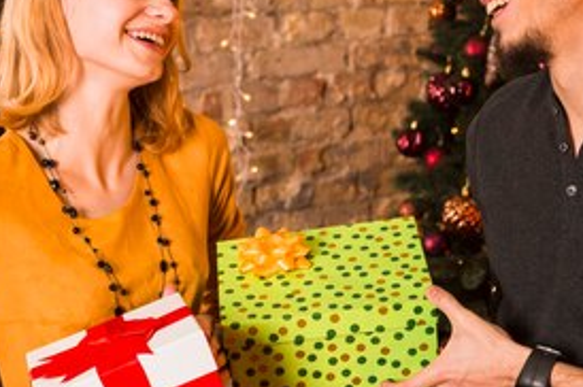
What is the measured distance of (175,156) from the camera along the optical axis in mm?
2499

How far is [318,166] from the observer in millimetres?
4998

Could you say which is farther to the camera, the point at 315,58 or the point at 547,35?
the point at 315,58

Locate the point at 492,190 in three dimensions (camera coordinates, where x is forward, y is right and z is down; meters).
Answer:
(2.12, 0.28, 0.00)

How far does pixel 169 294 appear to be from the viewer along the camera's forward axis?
87.6 inches

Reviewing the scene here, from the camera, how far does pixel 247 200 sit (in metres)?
4.88

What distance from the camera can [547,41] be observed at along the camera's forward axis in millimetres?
2016

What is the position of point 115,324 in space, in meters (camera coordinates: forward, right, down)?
(2.15, -0.24, 0.18)

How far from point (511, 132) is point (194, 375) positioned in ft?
1.77

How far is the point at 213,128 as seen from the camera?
8.52ft

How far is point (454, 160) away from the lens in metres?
3.72

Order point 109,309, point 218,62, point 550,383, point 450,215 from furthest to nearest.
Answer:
point 218,62 > point 450,215 > point 109,309 > point 550,383

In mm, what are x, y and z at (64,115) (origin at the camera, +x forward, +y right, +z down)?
(2400, -346, -119)

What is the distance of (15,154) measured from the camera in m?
2.35

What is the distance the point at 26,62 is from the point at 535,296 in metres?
0.85

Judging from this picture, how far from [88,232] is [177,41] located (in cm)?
35

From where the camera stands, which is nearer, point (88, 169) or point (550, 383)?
point (550, 383)

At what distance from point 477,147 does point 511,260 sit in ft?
0.64

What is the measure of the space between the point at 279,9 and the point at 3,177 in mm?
2595

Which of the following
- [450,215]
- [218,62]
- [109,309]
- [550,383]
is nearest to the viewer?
[550,383]

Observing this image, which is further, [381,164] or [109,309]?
[381,164]

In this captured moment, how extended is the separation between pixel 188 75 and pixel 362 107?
0.63 meters

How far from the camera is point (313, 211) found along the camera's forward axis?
501 cm
